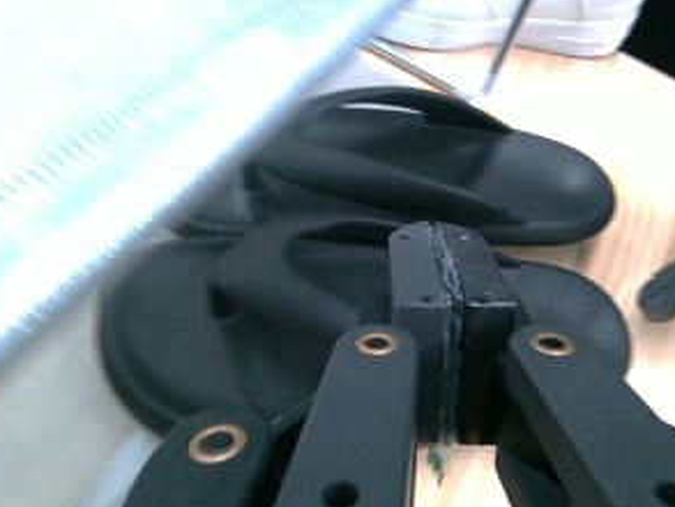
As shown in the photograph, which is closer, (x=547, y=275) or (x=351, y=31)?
(x=351, y=31)

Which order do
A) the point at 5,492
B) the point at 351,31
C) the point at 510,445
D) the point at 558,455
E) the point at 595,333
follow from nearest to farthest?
the point at 558,455 → the point at 510,445 → the point at 351,31 → the point at 5,492 → the point at 595,333

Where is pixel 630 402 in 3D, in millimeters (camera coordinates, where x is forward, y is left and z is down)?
(58, -36, 18)

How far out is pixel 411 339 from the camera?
2.95 inches

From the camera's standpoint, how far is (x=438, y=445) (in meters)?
0.09

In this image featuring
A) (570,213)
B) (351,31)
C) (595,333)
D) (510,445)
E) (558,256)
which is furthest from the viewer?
(558,256)

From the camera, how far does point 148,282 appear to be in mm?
254

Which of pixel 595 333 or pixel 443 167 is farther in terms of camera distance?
pixel 443 167

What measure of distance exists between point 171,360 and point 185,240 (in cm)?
6.6

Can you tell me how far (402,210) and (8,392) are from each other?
0.709 feet

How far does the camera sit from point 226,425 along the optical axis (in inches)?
2.48

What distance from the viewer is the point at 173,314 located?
247 mm

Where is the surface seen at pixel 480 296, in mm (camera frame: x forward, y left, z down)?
(81, -24, 7)

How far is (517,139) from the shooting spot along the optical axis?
322mm

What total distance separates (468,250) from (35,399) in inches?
9.53

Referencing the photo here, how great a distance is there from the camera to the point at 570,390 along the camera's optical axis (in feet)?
0.20

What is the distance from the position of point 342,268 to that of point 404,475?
219 millimetres

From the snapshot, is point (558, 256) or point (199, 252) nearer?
point (199, 252)

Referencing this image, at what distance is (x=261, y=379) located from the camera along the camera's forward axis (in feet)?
0.77

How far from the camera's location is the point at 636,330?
30.9 cm

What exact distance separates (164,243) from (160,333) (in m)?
0.05

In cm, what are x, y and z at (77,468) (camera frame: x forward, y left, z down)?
(23.8, 11.9, 9.9)

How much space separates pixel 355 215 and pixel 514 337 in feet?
0.71
